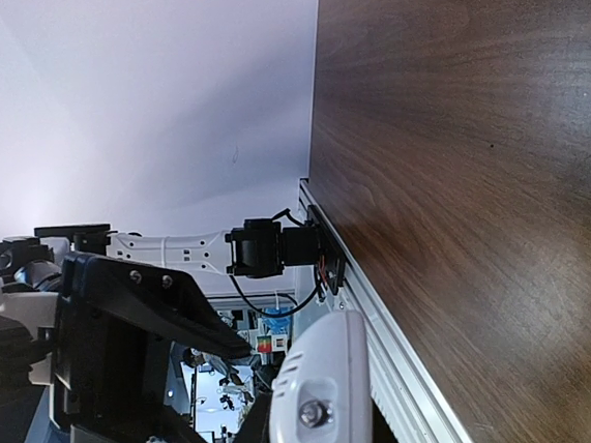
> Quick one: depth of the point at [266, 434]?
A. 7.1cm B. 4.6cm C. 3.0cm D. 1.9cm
A
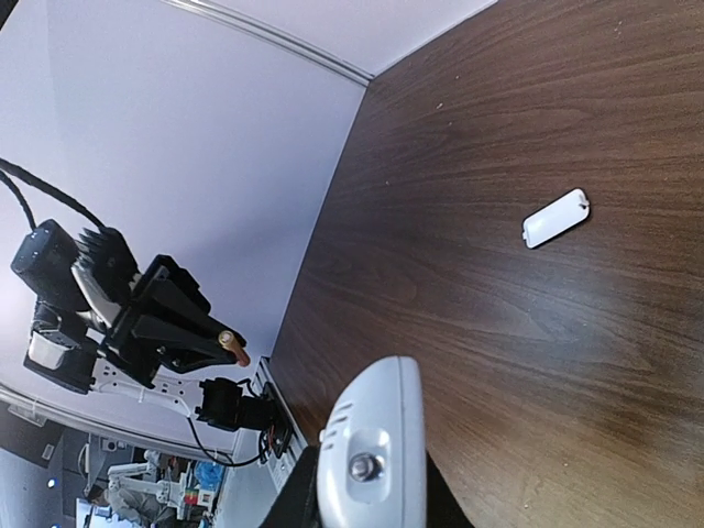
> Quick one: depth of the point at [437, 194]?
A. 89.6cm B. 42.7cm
B
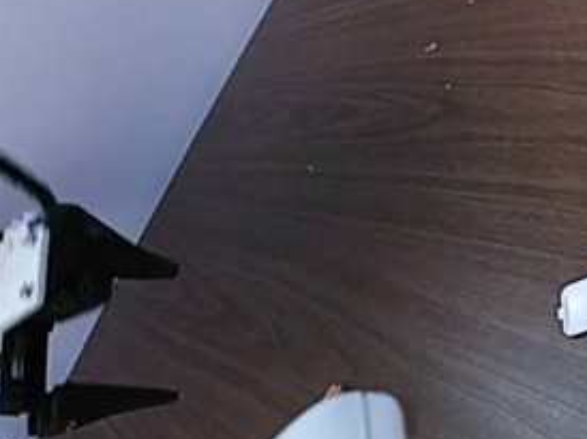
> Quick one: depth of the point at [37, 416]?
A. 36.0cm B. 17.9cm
A
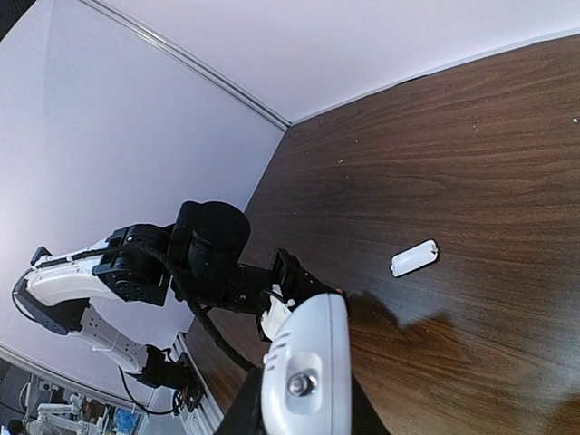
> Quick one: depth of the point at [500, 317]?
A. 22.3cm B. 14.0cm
A
